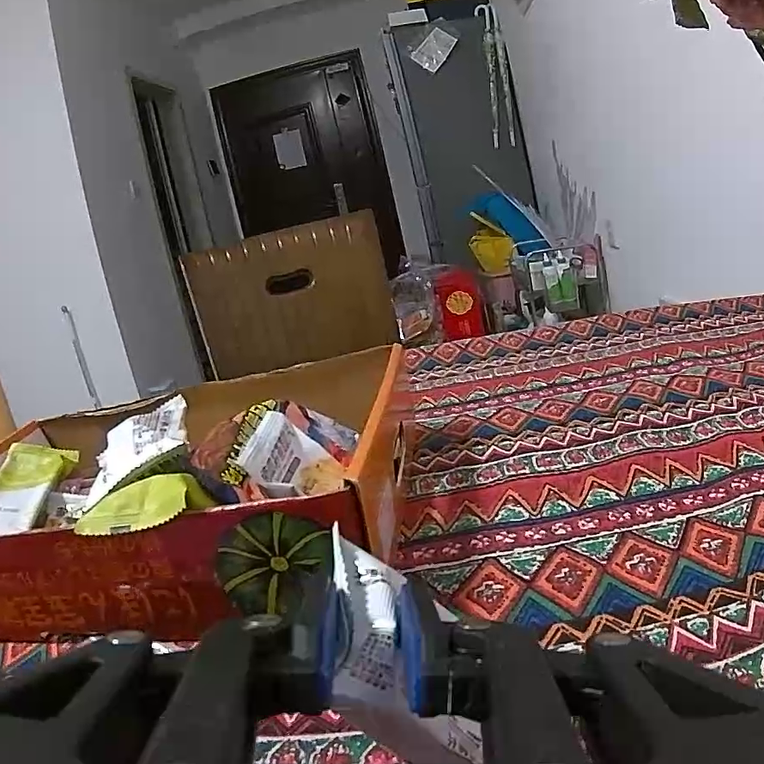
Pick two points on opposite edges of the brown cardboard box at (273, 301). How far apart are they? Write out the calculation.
True span: about 37.6 cm
Edge pixels: (199, 319), (386, 274)
Span in pixels = sqrt((386 - 199)^2 + (319 - 274)^2) = 192 px
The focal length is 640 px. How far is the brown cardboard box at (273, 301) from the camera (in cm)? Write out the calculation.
Distance from the camera = focal length * true span / span in pixels = 640 * 37.6 / 192 = 125.3 cm
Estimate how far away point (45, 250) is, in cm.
264.3
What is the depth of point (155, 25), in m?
3.462
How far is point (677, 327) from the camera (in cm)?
58.8
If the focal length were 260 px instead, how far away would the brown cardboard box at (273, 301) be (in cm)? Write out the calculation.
Distance from the camera = focal length * true span / span in pixels = 260 * 37.6 / 192 = 50.9 cm
